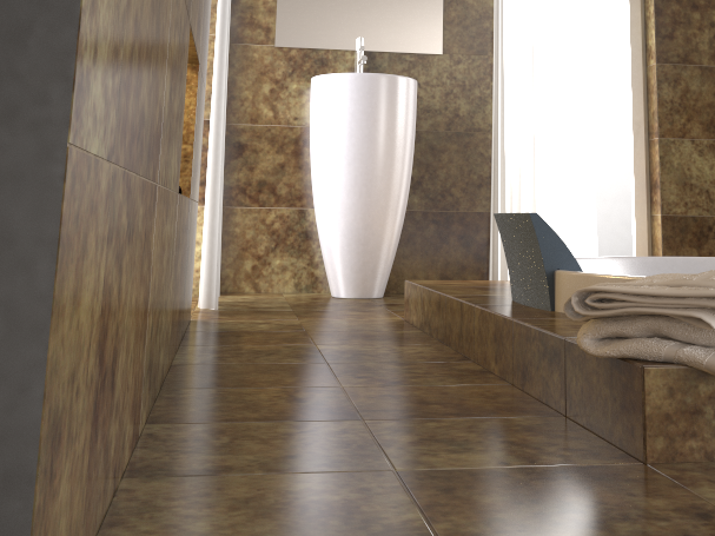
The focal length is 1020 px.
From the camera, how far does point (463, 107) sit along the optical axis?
4.64 metres

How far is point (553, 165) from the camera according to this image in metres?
4.65

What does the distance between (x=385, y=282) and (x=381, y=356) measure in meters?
1.84

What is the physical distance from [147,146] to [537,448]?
0.69 m

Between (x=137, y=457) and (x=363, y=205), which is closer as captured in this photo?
(x=137, y=457)

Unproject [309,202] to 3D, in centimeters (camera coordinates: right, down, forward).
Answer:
(-21, -29, 458)

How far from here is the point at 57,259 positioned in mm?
736

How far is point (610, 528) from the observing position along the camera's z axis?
3.77ft

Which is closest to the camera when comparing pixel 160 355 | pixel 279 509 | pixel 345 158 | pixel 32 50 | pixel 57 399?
pixel 32 50

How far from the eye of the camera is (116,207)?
105 centimetres

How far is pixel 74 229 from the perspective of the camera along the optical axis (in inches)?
31.3

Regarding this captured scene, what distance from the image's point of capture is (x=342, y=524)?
1.16 metres

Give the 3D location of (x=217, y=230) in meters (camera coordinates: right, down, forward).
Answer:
(-0.46, -0.13, 3.47)

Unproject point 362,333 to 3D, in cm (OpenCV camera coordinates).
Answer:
(2, 17, 299)

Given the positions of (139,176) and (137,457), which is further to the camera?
(137,457)

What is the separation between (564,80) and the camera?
4.67 metres

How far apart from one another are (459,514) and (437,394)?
0.79 metres

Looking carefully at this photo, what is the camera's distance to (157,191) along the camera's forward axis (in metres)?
1.58

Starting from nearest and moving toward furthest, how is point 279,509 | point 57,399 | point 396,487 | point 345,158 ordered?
point 57,399 → point 279,509 → point 396,487 → point 345,158

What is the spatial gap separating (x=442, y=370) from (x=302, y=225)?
2358mm

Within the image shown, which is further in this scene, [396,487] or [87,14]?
[396,487]

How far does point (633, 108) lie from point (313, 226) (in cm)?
164

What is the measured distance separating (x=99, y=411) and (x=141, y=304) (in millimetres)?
408
